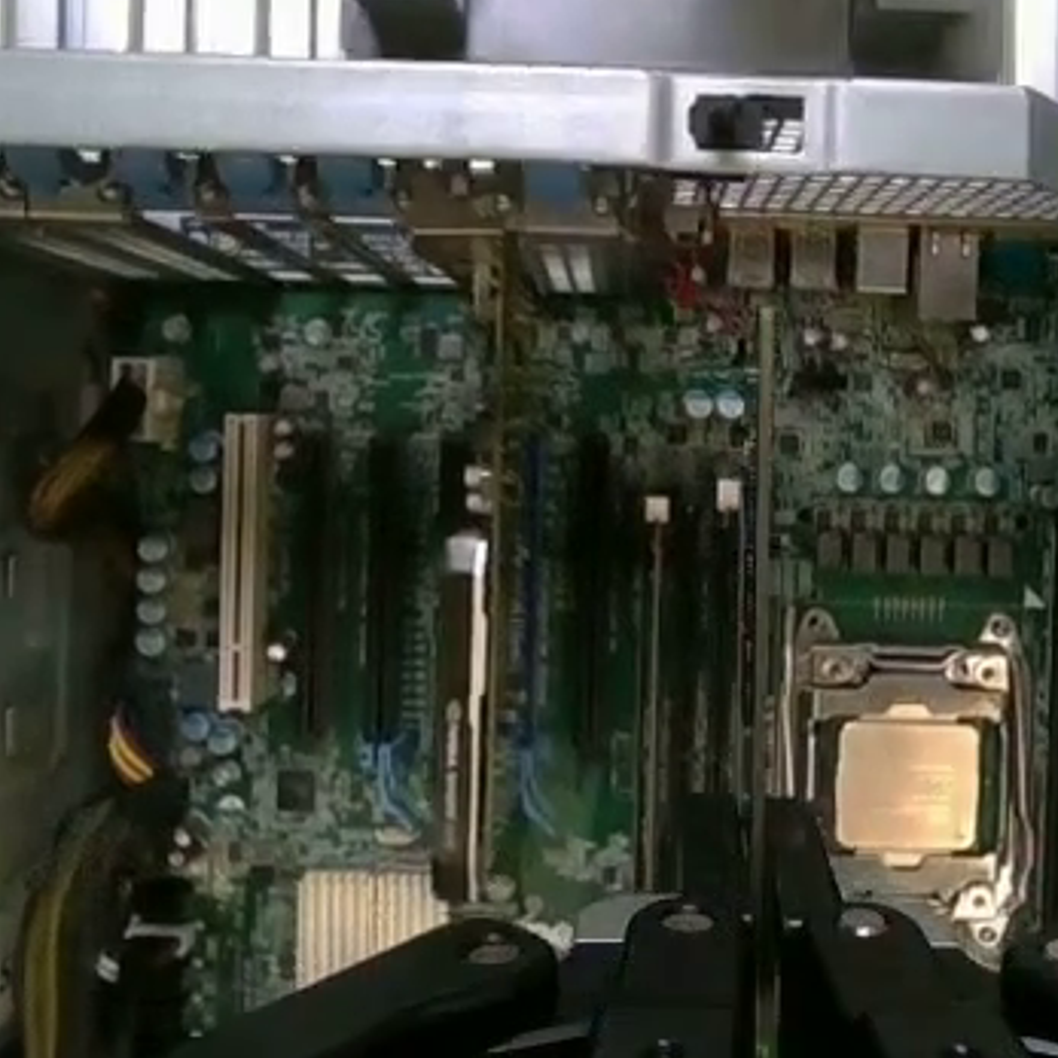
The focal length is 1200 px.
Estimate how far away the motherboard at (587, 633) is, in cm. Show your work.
True size ≈ 27.7 cm
Opposite edges: (133, 665), (1052, 602)
Size in the image = √((1052 − 133)² + (665 − 602)²) = 921 px
Depth = focal length × true size ÷ size in the image = 1200 × 27.7 ÷ 921 = 36.1 cm
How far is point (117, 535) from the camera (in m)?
0.345
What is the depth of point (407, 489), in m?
0.357
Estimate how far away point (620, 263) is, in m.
0.299
